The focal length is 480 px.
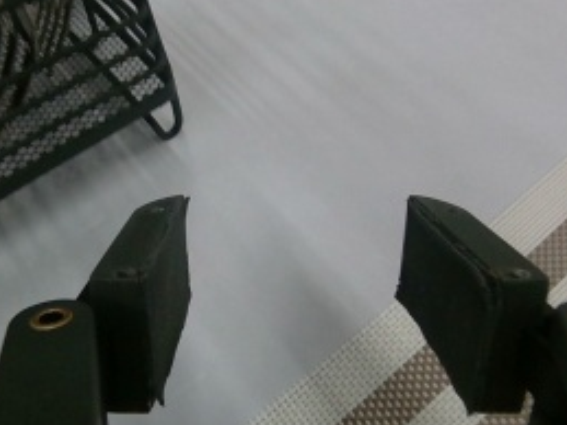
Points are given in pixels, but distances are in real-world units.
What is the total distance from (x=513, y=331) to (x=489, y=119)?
4.87 inches

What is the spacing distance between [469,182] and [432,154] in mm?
16

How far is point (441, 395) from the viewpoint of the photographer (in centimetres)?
13.2

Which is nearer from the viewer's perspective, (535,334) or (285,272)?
(535,334)

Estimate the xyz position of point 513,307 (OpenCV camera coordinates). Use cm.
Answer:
(3.4, 1.4, 7.2)

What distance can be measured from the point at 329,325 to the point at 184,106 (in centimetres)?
9.9

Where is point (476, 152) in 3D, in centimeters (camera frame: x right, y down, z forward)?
(6.8, -2.1, 17.1)

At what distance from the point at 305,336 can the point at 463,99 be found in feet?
0.357

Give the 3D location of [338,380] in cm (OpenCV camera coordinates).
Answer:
(1.5, 4.6, 13.3)

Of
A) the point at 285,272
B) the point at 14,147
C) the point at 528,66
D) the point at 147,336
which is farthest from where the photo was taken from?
the point at 528,66

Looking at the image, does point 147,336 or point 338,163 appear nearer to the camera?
point 147,336

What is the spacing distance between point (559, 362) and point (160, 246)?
62 mm

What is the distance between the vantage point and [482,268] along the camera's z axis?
0.075 meters

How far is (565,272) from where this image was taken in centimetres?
14.9

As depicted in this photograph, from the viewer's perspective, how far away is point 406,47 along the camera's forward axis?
0.644ft

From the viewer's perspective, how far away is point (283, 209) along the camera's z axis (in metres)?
0.160

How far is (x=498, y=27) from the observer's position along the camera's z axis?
7.94 inches

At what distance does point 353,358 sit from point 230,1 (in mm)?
161

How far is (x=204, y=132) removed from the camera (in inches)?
6.90

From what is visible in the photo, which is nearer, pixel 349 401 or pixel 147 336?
pixel 147 336

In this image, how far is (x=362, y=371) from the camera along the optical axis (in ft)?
0.441

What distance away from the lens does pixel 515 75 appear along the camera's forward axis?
7.42 inches

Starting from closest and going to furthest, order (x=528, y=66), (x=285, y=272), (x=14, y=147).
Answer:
1. (x=14, y=147)
2. (x=285, y=272)
3. (x=528, y=66)
